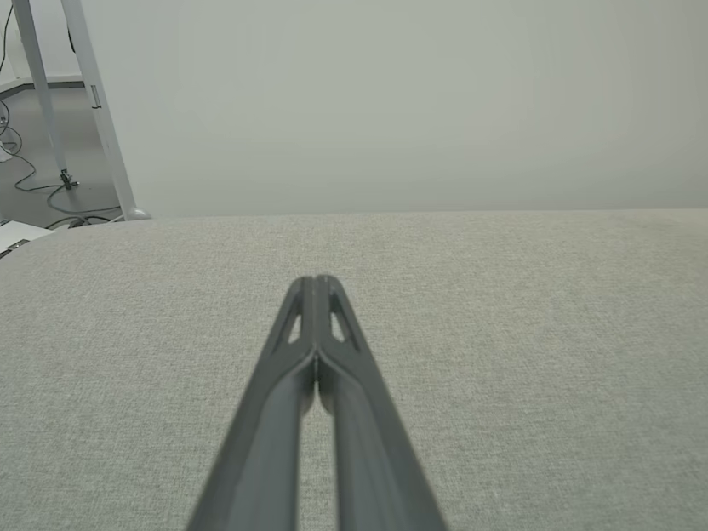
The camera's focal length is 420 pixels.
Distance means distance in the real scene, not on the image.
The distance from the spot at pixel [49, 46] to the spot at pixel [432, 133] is 246.5 cm.
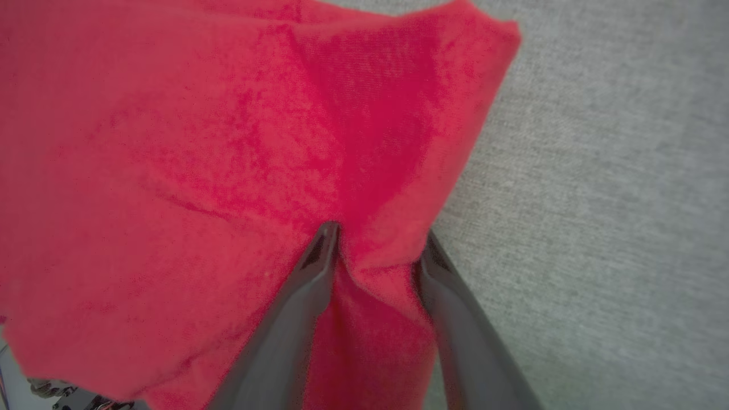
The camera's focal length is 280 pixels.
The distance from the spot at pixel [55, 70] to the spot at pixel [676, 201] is 26.7 cm.
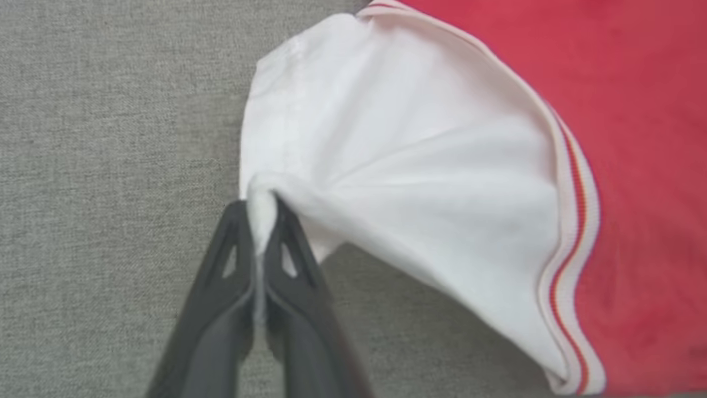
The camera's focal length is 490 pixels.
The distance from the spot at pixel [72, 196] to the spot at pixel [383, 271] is 10.9 cm.
